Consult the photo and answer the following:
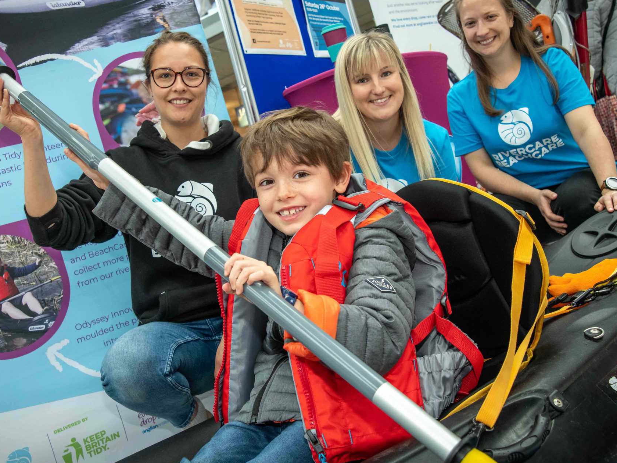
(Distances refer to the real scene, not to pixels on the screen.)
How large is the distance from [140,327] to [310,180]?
0.69 m

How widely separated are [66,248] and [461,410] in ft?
3.67

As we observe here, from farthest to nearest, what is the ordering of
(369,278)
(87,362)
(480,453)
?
(87,362) → (369,278) → (480,453)

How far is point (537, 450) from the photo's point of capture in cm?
96

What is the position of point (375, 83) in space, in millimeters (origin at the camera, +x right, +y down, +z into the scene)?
(201, -447, 1719)

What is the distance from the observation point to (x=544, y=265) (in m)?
1.22

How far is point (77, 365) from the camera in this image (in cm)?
187

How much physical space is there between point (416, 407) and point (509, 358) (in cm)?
31

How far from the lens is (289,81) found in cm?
251

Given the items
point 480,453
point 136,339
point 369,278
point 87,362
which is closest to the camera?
point 480,453

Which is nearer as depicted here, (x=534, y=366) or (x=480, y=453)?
(x=480, y=453)

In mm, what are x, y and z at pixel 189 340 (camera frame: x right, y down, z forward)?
(-323, 293, 1563)

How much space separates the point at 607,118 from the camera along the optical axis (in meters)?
2.23

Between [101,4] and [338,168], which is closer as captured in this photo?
[338,168]

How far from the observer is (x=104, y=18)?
2011mm

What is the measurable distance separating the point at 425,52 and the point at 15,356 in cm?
191

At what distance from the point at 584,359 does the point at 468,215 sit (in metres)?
0.37

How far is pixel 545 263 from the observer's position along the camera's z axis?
1.22m

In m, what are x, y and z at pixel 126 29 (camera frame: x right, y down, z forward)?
(-0.66, -0.73, 2.05)

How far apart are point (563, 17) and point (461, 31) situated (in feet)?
3.68

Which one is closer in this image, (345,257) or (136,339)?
(345,257)

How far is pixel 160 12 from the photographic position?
2.12 metres

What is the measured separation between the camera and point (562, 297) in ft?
4.64
